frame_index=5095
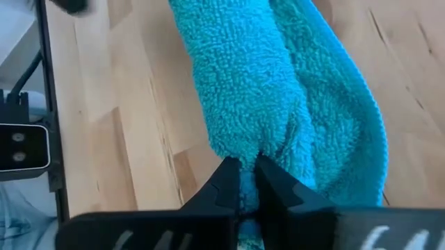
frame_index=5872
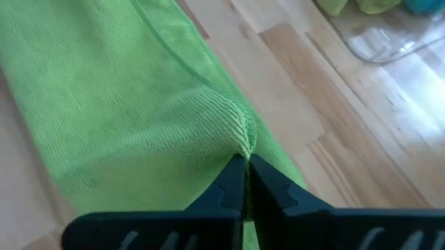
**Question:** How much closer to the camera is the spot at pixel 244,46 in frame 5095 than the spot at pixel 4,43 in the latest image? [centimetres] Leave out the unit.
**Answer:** 7.6

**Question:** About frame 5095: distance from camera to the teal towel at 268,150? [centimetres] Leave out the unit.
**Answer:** 10.1

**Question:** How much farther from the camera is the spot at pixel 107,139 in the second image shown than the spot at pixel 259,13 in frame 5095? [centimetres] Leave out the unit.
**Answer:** 5.9

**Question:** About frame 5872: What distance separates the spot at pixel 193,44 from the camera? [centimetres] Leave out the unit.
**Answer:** 21.3

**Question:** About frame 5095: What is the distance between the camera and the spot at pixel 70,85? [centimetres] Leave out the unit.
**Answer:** 20.1

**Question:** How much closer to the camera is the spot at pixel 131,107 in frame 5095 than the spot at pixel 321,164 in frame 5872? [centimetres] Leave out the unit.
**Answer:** 3.7

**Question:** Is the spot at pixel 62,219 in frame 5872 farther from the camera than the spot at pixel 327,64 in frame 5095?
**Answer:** yes

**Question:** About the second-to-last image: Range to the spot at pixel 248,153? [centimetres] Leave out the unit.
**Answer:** 10.1

